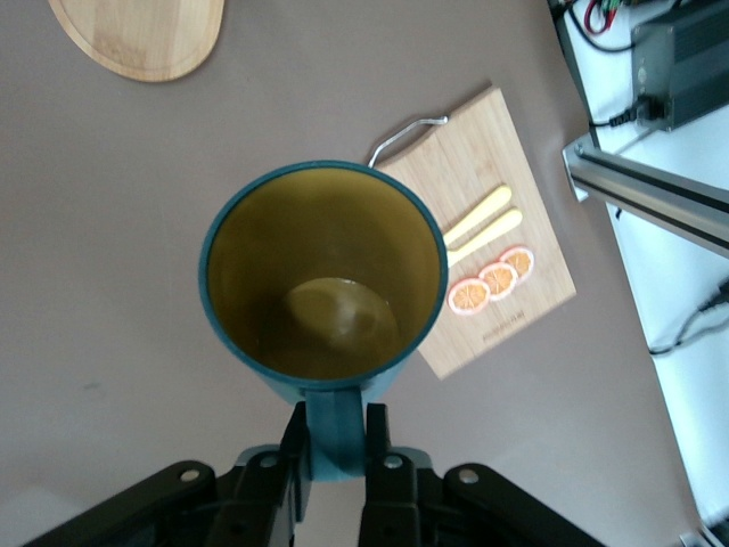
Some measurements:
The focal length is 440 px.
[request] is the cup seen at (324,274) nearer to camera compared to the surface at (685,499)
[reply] yes
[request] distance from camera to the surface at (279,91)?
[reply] Depth: 44.0 cm.
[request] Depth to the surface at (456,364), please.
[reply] About 66.1 cm.
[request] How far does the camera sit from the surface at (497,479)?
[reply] Around 10.9 cm.
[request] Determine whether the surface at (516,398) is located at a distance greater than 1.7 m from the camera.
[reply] no
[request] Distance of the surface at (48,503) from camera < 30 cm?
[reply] no
